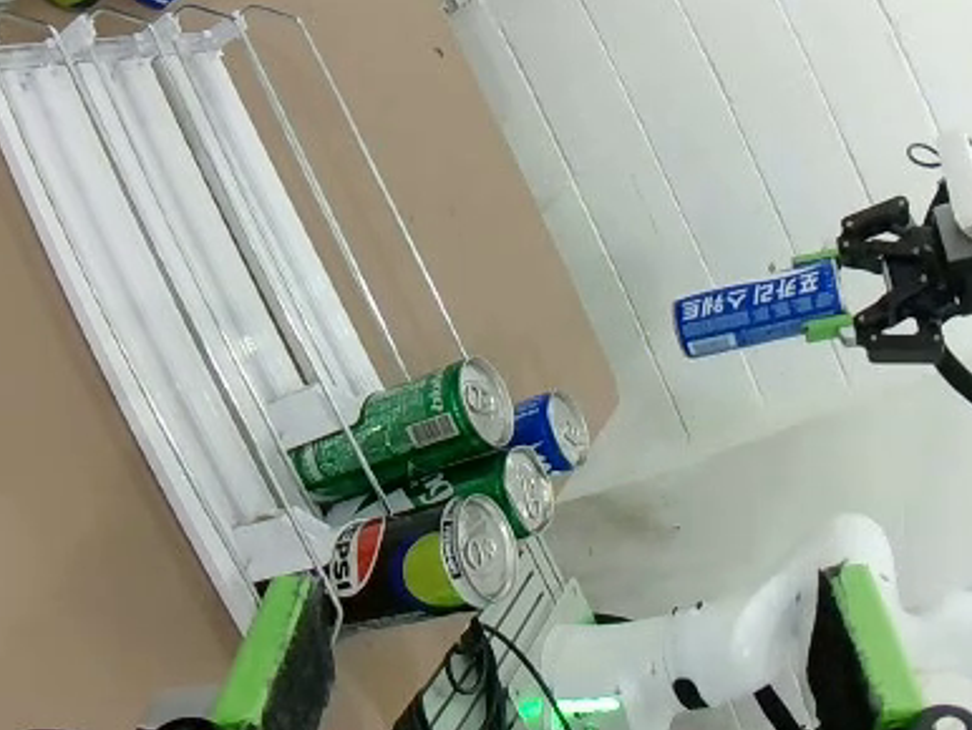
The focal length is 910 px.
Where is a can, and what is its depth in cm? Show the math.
Position in the image: (764, 308)
Opposite edges: (751, 280), (768, 343)
Size in the image = √((768 - 751)² + (343 - 280)²) = 65 px
Actual size ≈ 4.9 cm
Depth = focal length × actual size / size in the image = 910 × 4.9 / 65 = 68.6 cm
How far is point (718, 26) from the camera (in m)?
1.69
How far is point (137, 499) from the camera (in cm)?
44.7
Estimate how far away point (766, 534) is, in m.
1.87
